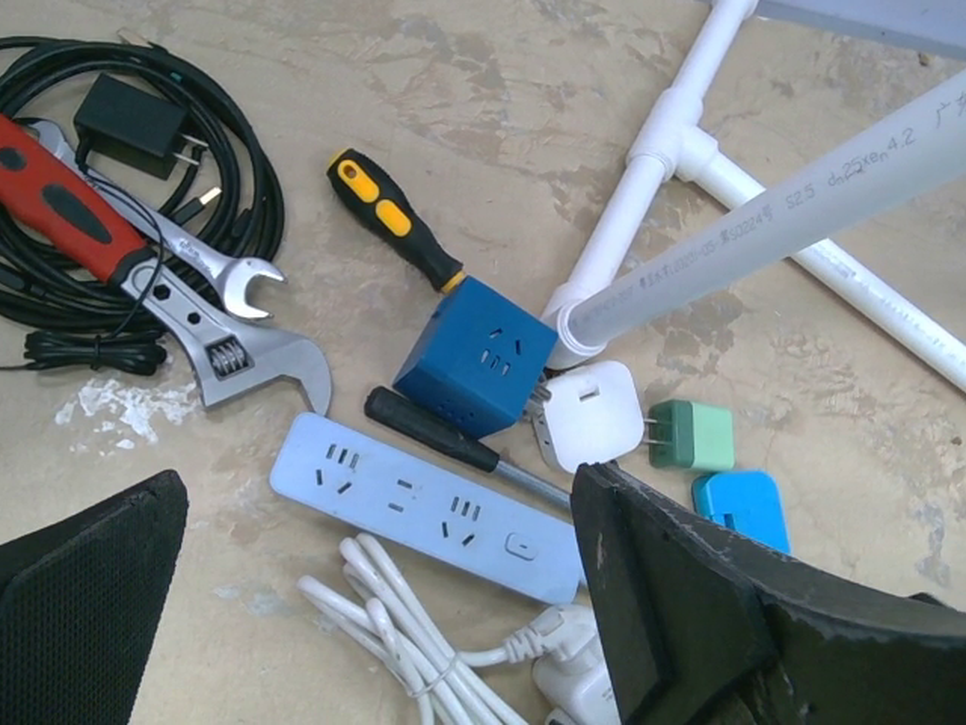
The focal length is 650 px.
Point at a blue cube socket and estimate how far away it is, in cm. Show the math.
Position in the image: (468, 373)
Edge pixels: (444, 418), (514, 304)
Span in the image = sqrt((514 - 444)**2 + (418 - 304)**2) = 134 px
True span ~ 7.2 cm
Distance = focal length * true span / span in the image = 650 * 7.2 / 134 = 34.9 cm
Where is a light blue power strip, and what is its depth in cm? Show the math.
Position in the image: (340, 472)
Edge pixels: (416, 549), (449, 473)
Span in the image = sqrt((449 - 416)**2 + (549 - 473)**2) = 83 px
True span ~ 4.2 cm
Distance = focal length * true span / span in the image = 650 * 4.2 / 83 = 32.9 cm
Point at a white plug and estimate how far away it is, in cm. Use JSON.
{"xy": [589, 422], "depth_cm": 37.7}
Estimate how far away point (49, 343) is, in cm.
31.1
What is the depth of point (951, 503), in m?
0.47
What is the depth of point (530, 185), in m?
0.43
